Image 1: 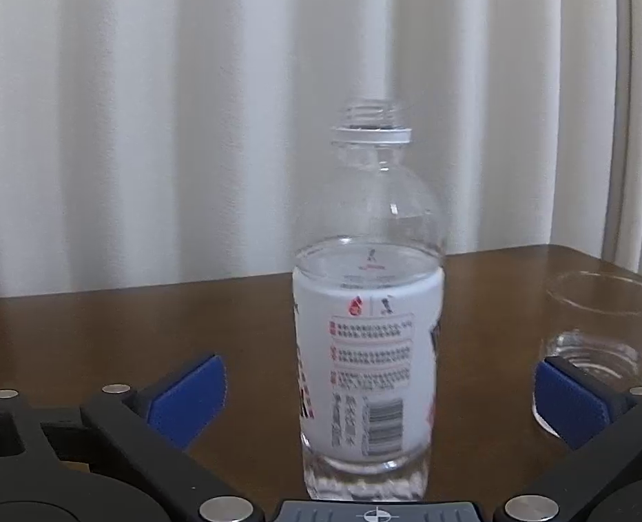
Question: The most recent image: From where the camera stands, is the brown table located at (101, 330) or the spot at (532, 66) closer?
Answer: The brown table located at (101, 330)

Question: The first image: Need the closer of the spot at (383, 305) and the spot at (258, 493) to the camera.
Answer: The spot at (383, 305)

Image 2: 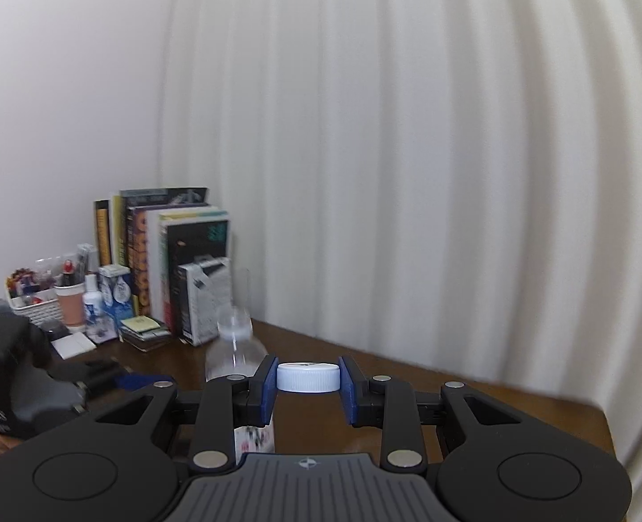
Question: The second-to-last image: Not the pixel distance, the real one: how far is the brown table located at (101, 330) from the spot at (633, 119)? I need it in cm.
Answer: 76.3 centimeters

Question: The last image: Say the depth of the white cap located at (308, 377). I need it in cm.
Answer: 12.0 centimeters

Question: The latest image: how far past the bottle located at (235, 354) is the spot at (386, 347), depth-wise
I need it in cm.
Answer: 35.2 centimeters

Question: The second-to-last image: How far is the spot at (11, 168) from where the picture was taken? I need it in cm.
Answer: 45.5 centimeters

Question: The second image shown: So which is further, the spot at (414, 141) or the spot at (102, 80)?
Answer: The spot at (102, 80)

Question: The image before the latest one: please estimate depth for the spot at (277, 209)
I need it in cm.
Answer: 58.8 centimeters

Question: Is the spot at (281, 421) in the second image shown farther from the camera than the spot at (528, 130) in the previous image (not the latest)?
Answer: No

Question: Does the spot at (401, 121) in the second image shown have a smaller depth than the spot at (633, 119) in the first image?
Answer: Yes

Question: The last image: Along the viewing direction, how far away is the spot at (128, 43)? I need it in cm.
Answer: 72.0 centimeters

